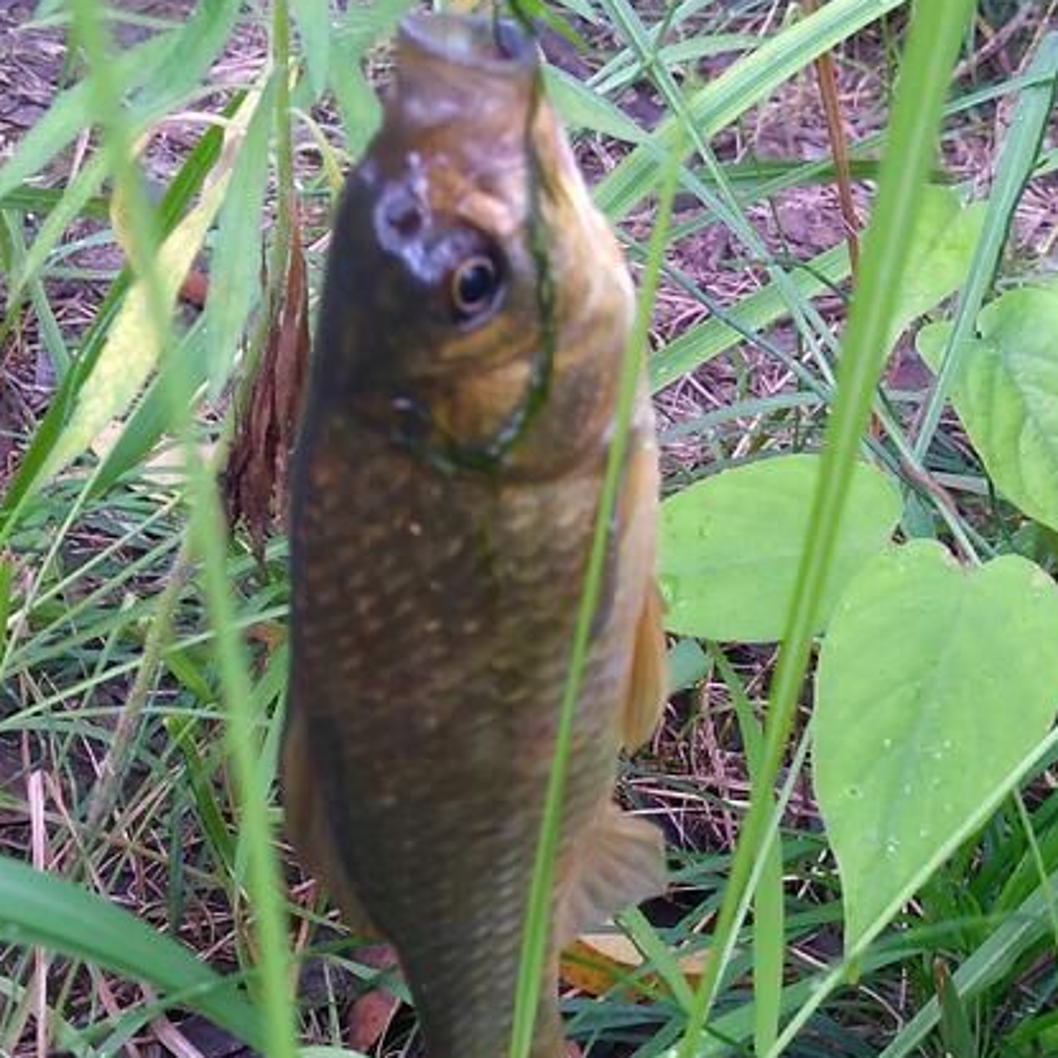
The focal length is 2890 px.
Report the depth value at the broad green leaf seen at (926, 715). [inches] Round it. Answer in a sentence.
From the viewpoint of this photo, the broad green leaf seen at (926, 715) is 18 inches away.

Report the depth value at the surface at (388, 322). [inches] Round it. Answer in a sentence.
From the viewpoint of this photo, the surface at (388, 322) is 16 inches away.

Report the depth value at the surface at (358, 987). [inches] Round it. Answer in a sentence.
From the viewpoint of this photo, the surface at (358, 987) is 24 inches away.

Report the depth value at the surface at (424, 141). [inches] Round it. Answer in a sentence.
From the viewpoint of this photo, the surface at (424, 141) is 16 inches away.

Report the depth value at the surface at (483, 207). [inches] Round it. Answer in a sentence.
From the viewpoint of this photo, the surface at (483, 207) is 16 inches away.

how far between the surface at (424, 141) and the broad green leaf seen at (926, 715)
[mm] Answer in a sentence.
Taking depth into account, the surface at (424, 141) and the broad green leaf seen at (926, 715) are 124 millimeters apart.

